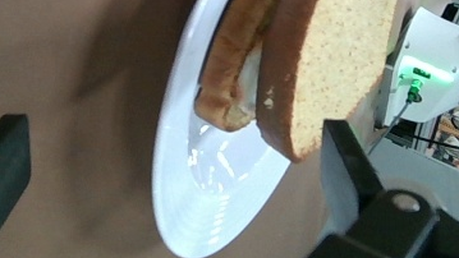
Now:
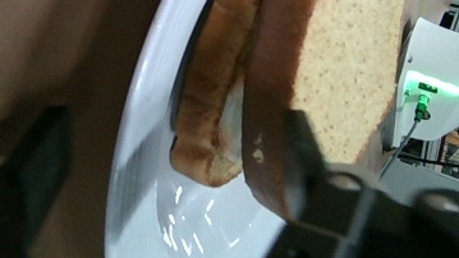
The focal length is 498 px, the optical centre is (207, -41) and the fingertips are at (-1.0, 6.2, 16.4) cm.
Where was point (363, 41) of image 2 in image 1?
[359, 23]
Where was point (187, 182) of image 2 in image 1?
[207, 125]
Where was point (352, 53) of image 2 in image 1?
[349, 31]
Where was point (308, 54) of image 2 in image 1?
[314, 28]
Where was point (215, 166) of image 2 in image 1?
[230, 115]
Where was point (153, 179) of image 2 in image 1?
[184, 120]
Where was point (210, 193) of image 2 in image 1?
[225, 136]
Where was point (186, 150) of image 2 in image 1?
[208, 99]
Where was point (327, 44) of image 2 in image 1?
[329, 22]
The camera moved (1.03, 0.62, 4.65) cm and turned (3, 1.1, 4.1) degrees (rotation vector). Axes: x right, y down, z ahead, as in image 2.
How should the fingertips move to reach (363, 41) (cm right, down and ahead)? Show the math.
Match in image 1: (359, 23)
Lens distortion: small
With the camera's turn undone = (359, 23) rotated by (-3, -1.1, -4.1) degrees = (355, 38)
Parallax in x = 355 − 363 = -8 px, too small to triangulate
Depth by eye ≈ 21.0 cm
Right of the camera = (x − centre x) × depth / focal length = (363 − 207) × 21.0 / 498 = 6.6 cm
Down from the camera = (y − centre y) × depth / focal length = (41 − (-41)) × 21.0 / 498 = 3.5 cm
From the fingertips = (right, down, depth) − fingertips = (6.6, 3.5, 21.0) − (-1.0, 6.2, 16.4) = (7.6, -2.7, 4.6) cm
Between the fingers? no
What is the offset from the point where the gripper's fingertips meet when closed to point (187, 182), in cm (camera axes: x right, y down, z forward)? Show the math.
Match in image 1: (207, 125)
Lens distortion: small
With the camera's turn undone = (207, 125) rotated by (-3, -1.1, -4.1) degrees = (210, 154)
Parallax in y = 154 − 182 = -28 px
Pixels from centre = 154 − (-41) = 195 px
Depth = (focal length × move down − pixels from centre × move ahead) / parallax = (498 × 0.62 − 195 × 4.65) / (-28) = (308.76 − 906.75) / (-28) = -597.99 / (-28) = 21.4 cm
Right of the camera = (x − centre x) × depth / focal length = (187 − 207) × 21.4 / 498 = -0.9 cm
Down from the camera = (y − centre y) × depth / focal length = (182 − (-41)) × 21.4 / 498 = 9.6 cm
From the fingertips = (right, down, depth) − fingertips = (-0.9, 9.6, 21.4) − (-1.0, 6.2, 16.4) = (0.1, 3.4, 5.0) cm
Between the fingers? no
